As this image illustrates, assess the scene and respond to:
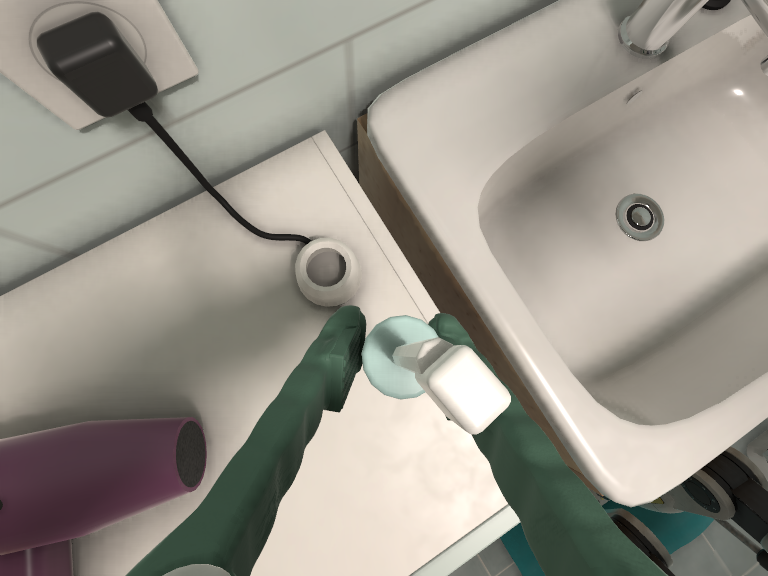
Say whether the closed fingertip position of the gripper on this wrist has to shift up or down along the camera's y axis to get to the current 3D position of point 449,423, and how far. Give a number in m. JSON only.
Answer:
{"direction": "down", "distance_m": 0.093}

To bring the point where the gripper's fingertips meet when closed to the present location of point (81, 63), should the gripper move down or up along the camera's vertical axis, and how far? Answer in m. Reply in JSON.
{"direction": "up", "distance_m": 0.131}

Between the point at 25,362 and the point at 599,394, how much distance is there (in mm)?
550

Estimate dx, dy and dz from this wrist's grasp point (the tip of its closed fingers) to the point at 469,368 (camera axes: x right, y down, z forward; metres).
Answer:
(0.009, -0.012, -0.114)

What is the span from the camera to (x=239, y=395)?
318mm

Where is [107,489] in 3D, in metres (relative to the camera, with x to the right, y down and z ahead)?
(-0.178, 0.130, 0.238)

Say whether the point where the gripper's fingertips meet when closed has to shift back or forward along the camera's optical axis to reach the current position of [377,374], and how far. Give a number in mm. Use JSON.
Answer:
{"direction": "back", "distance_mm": 50}

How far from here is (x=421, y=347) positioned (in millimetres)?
68

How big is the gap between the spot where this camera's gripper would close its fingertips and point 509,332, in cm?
17.8

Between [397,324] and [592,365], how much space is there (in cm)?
41.1

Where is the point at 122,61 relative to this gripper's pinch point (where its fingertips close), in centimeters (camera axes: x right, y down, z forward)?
(-13.3, -13.7, 0.6)

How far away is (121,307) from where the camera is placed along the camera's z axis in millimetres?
326

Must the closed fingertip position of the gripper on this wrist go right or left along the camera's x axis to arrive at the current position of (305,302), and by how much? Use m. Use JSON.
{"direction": "left", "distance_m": 0.076}

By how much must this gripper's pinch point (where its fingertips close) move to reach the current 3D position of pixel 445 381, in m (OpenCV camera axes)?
(0.005, -0.010, -0.114)

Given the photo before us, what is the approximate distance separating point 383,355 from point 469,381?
0.07 m

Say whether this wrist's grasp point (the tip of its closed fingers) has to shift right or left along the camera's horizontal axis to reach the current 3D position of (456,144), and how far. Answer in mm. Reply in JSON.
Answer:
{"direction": "right", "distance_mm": 64}

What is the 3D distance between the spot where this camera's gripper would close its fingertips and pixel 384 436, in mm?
176

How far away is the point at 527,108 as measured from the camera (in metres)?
0.36

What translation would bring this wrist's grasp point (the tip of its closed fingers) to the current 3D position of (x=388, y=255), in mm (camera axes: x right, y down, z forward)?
(-1, -56, 171)

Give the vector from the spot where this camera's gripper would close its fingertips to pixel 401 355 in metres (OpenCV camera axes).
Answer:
(0.000, -0.008, -0.080)
